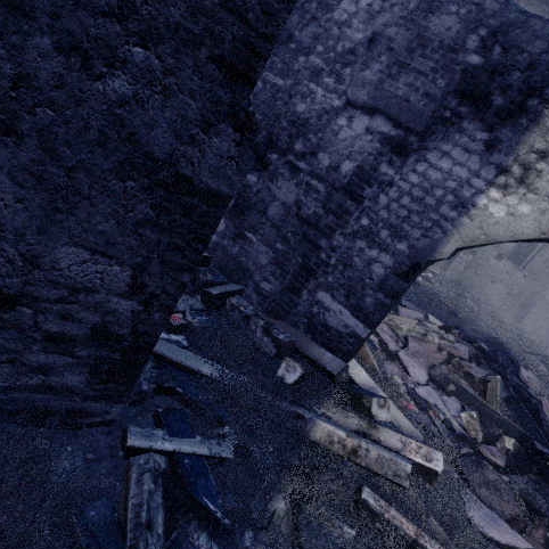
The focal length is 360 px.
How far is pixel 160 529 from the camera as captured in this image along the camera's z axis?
2.16 m

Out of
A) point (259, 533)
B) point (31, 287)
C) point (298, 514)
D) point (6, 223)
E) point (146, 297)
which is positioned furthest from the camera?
point (298, 514)

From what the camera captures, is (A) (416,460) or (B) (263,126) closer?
(A) (416,460)

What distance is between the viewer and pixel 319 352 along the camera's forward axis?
3.94 meters

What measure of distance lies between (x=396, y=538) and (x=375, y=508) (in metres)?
0.22

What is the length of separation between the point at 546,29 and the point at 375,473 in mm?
4116

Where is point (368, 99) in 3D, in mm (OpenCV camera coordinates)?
(985, -1829, 3666)

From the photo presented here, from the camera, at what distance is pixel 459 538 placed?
3.20m

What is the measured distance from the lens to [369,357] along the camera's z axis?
5019 mm

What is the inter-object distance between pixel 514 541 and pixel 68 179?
5.06 metres

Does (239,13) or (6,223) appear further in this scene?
(6,223)

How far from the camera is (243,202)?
455 cm

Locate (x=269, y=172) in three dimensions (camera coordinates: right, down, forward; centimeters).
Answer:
(-5, -124, 434)

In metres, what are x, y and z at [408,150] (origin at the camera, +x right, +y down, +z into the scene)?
(1.36, -1.25, 3.56)

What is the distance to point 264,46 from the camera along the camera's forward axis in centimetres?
160

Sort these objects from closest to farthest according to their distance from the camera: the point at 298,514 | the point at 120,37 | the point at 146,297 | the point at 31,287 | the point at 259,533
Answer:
the point at 120,37, the point at 31,287, the point at 146,297, the point at 259,533, the point at 298,514

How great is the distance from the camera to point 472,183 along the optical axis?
3.33 meters

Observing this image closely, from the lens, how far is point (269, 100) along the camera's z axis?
4.17 metres

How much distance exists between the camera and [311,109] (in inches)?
155

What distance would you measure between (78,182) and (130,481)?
176cm

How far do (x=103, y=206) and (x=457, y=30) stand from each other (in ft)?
11.7

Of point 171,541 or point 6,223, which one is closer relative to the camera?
point 6,223

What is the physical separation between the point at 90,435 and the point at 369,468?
2.18 meters
